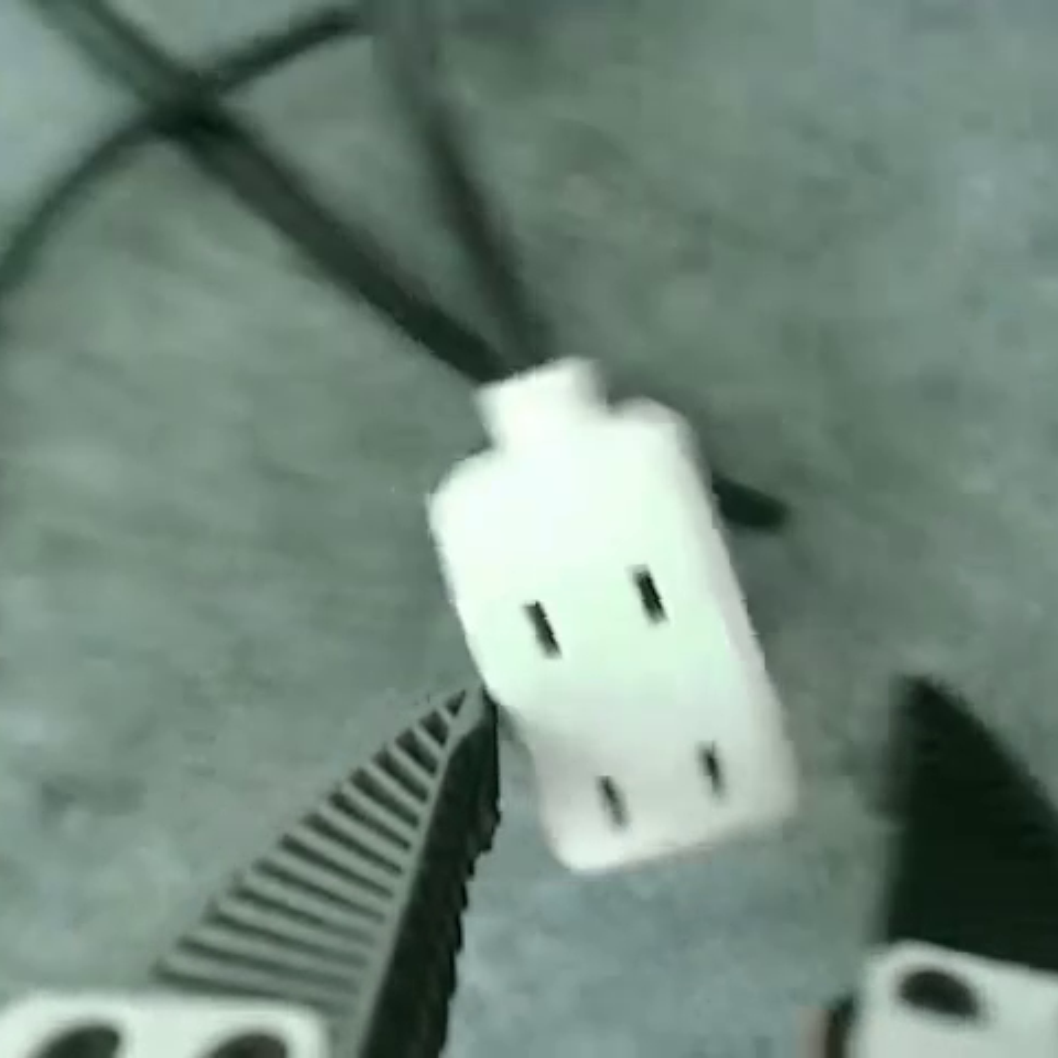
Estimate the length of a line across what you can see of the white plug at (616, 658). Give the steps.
Physical span ≈ 5.7 cm
Endpoints: (527, 374), (678, 851)
Span in the image = √((678 − 527)² + (851 − 374)²) = 500 px
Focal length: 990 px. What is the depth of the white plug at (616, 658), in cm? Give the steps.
Distance from the camera = focal length × physical span ÷ span in the image = 990 × 5.7 ÷ 500 = 11.3 cm
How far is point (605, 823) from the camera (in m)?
0.113
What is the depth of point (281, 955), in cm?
8.1
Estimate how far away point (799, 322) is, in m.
0.131
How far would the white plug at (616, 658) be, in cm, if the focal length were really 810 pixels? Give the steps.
Distance from the camera = focal length × physical span ÷ span in the image = 810 × 5.7 ÷ 500 = 9.2 cm
